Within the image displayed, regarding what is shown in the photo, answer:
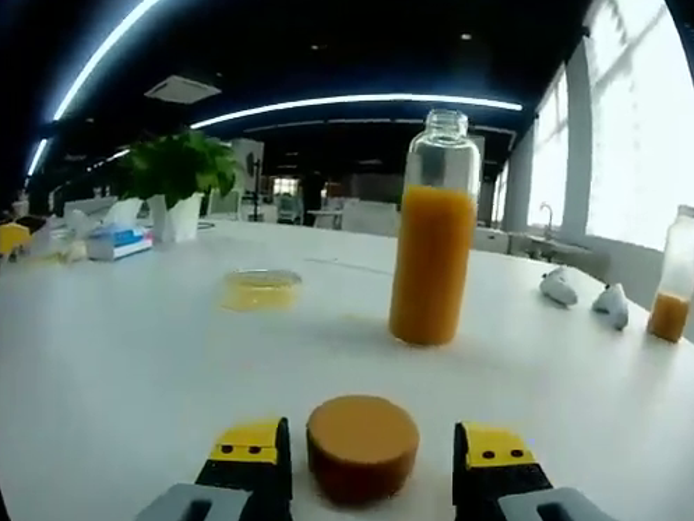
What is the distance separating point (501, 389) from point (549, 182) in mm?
3342

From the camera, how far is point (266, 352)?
8.99 inches

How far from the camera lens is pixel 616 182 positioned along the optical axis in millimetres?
1167

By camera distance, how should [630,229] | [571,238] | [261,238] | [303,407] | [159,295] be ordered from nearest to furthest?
[303,407]
[159,295]
[261,238]
[630,229]
[571,238]

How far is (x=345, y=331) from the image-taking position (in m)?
0.280

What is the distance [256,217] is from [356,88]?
242.2 centimetres

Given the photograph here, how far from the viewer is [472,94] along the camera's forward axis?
347.5cm

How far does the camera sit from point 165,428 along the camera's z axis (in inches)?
4.93

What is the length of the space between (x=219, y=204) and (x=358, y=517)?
3679 millimetres

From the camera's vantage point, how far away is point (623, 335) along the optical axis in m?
0.266

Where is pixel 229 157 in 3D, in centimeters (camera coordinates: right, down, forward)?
(-31.2, -27.3, 70.4)

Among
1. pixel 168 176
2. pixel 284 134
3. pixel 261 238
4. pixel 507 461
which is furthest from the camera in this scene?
pixel 284 134

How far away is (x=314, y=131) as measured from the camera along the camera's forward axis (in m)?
5.160

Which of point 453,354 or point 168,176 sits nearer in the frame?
point 453,354

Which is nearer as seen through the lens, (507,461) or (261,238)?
(507,461)

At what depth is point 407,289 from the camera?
0.836ft

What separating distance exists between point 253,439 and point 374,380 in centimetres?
13.2

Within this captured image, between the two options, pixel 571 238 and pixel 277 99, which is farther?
pixel 277 99

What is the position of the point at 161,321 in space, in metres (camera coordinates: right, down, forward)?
(-0.191, 0.058, 0.254)

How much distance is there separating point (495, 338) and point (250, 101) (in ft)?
16.936

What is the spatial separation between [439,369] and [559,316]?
264 millimetres

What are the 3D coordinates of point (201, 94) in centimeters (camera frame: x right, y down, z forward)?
(-217.0, -242.7, 344.9)

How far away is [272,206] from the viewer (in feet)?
15.746
